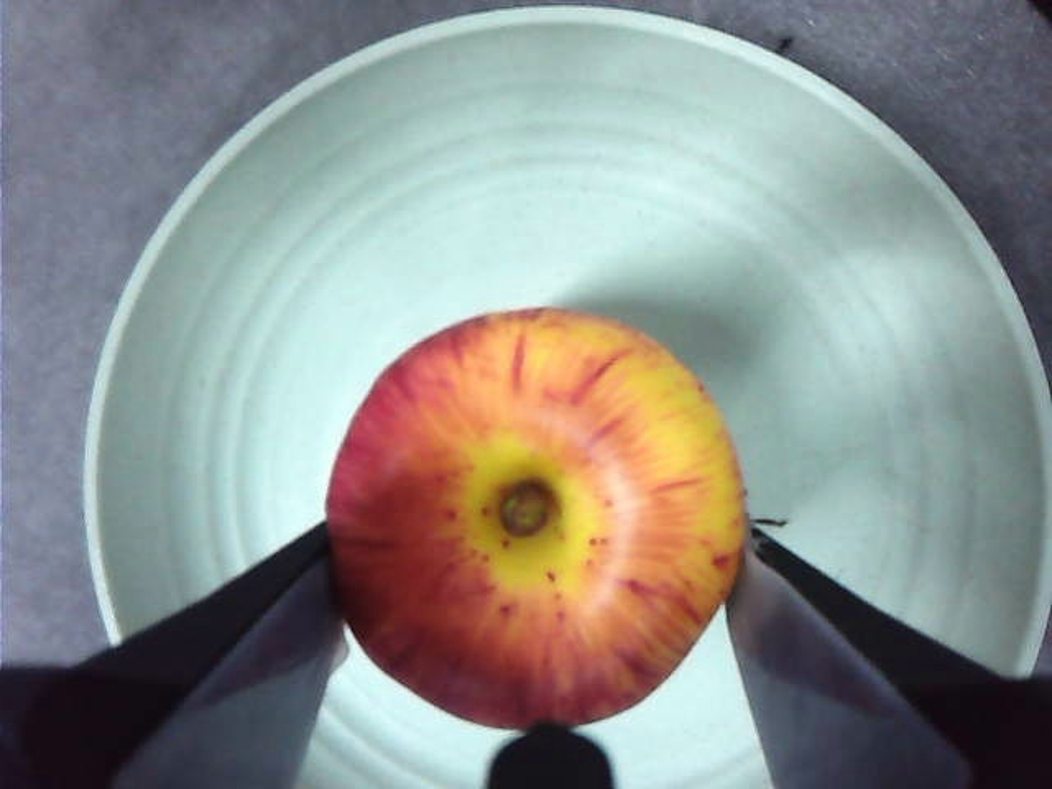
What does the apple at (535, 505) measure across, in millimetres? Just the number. 61
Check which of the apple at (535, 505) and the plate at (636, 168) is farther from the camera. plate
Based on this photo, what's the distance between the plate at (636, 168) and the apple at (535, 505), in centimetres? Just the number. 9.2
